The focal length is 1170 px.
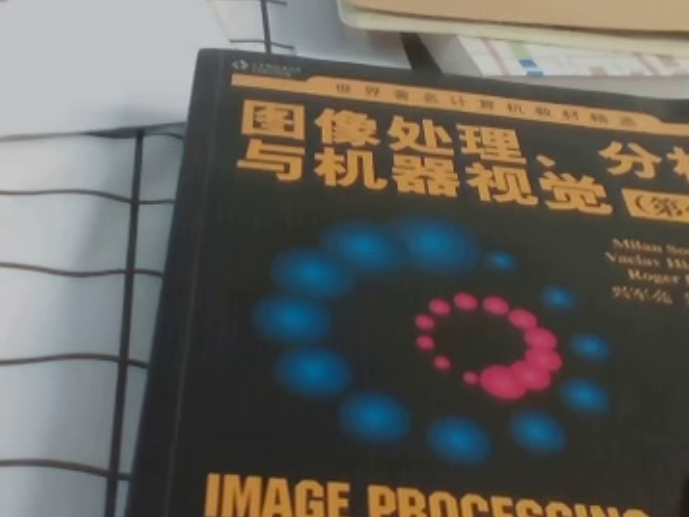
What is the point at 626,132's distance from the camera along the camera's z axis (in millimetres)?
407

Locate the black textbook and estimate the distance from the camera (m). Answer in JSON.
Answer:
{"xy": [493, 406], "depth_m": 0.286}

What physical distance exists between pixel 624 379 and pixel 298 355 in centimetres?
8.5

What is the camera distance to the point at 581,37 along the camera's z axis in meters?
0.462

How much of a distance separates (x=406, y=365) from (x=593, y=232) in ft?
0.307

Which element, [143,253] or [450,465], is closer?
[450,465]

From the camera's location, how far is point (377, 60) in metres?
0.487

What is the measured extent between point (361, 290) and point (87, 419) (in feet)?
0.261

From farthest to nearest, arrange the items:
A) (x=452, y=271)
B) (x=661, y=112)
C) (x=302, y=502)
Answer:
(x=661, y=112)
(x=452, y=271)
(x=302, y=502)

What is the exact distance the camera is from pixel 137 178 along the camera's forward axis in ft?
1.290

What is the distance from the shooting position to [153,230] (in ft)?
1.208

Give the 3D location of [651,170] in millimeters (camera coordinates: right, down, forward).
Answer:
(101, -29, 389)

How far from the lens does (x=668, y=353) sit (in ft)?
1.021

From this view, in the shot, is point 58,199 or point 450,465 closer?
point 450,465

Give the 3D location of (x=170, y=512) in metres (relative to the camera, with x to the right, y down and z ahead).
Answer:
(-0.037, 0.054, 0.246)

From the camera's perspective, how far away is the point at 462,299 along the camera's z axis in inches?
12.54

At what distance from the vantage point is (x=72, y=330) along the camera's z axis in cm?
32.6

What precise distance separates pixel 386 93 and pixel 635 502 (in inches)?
7.32
